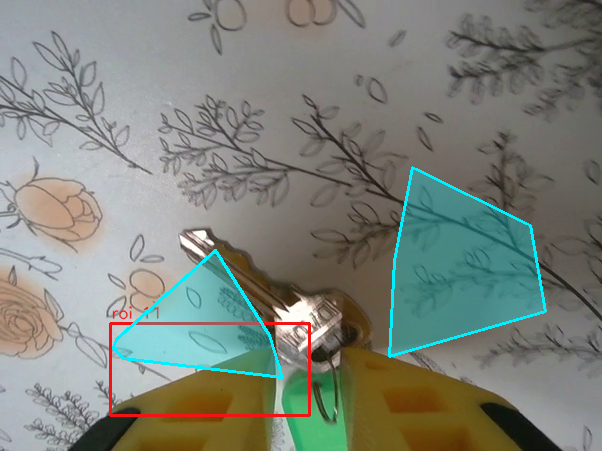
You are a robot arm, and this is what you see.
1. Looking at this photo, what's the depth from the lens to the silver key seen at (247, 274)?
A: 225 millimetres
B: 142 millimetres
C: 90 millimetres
C
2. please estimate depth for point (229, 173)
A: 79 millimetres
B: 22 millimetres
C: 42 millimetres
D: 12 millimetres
A
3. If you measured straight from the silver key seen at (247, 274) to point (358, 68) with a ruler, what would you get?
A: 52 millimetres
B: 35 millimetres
A
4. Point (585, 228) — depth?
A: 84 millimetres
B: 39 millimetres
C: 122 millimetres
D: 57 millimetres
A
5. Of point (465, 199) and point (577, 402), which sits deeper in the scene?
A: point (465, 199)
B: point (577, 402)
B
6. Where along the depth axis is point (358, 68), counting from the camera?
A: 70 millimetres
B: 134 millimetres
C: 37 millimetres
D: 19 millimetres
A
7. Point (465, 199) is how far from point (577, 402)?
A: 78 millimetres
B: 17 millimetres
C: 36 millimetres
A
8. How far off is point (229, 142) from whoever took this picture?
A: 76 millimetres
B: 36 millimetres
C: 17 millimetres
A
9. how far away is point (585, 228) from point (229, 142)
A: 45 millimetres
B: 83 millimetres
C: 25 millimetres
B
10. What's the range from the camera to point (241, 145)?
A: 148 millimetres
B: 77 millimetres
B
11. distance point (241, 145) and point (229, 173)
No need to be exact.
7 millimetres
